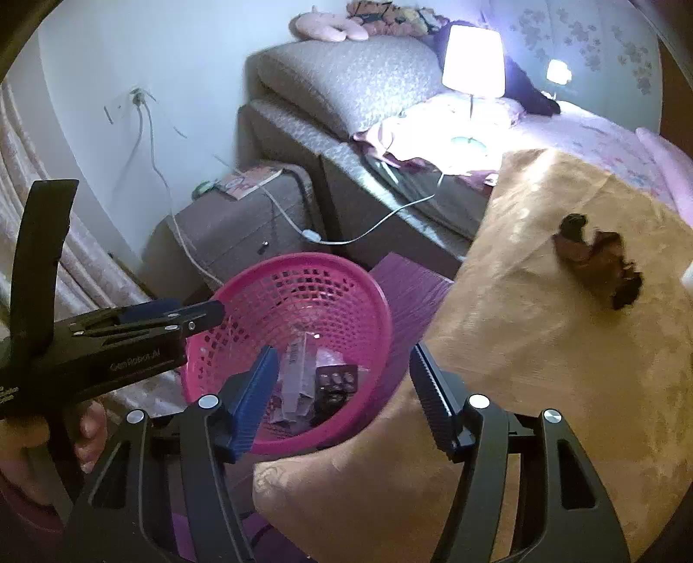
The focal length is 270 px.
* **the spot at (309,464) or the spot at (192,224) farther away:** The spot at (192,224)
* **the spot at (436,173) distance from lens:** 607 mm
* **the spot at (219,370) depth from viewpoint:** 266 mm
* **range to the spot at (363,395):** 175 mm
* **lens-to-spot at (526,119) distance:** 779 mm
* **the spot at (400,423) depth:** 108 mm
